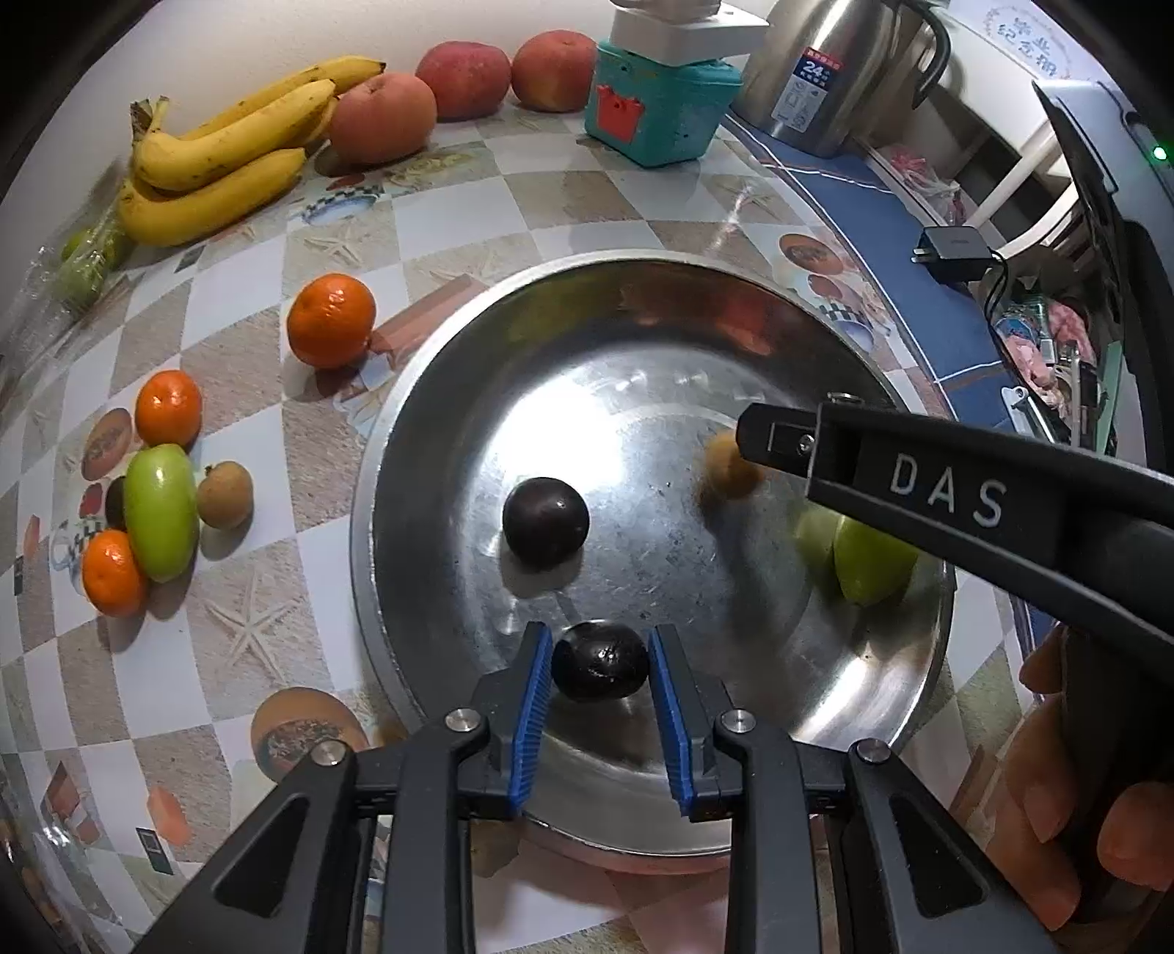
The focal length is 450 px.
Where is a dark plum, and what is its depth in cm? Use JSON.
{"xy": [601, 660], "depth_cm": 11.2}
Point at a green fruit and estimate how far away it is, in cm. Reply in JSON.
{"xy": [874, 564], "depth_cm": 15.1}
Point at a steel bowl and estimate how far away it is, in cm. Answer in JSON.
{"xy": [596, 372], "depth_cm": 18.3}
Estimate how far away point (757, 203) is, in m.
0.246
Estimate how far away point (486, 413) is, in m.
0.163
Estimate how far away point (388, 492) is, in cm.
12.9
